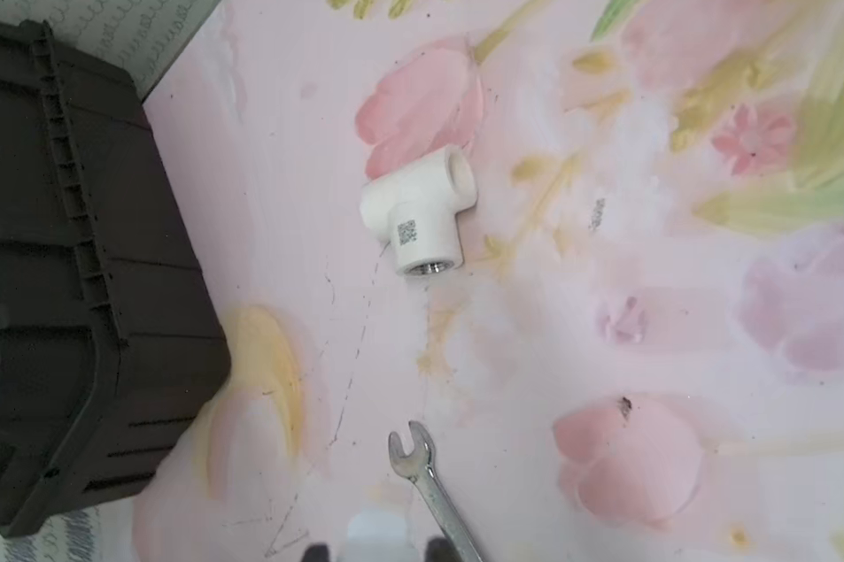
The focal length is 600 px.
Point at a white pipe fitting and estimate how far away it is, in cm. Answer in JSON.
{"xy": [410, 204], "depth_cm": 32.2}
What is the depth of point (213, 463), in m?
0.476
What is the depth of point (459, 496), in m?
0.320
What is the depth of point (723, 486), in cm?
23.9
